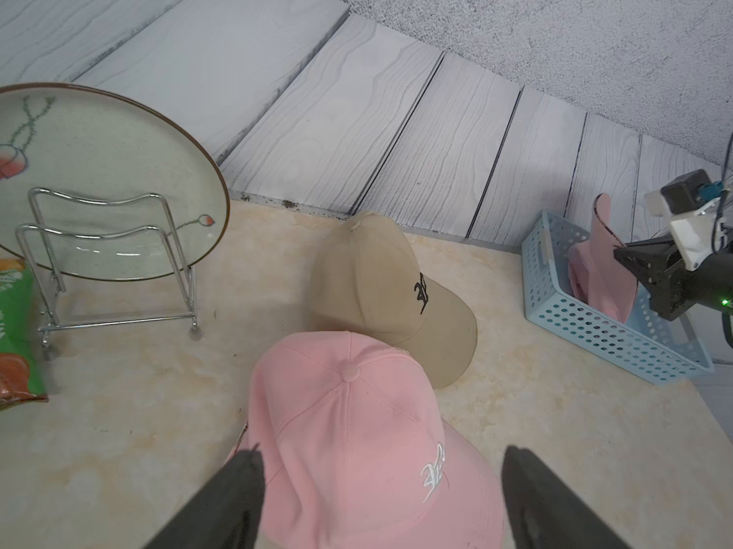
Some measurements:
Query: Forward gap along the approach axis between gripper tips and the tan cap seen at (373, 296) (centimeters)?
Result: 23.7 centimeters
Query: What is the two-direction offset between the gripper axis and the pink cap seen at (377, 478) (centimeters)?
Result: Right by 0.3 centimeters and down by 13.9 centimeters
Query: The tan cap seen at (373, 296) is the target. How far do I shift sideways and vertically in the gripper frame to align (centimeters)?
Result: Right by 0.1 centimeters and down by 9.3 centimeters
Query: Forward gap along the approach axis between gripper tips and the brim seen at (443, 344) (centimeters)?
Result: 28.7 centimeters
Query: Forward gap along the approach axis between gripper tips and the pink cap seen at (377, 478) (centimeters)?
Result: 8.5 centimeters
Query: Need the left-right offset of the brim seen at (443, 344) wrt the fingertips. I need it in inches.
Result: Right by 3.6 inches
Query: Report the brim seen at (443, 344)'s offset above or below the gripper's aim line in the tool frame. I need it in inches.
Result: Down by 7.5 inches
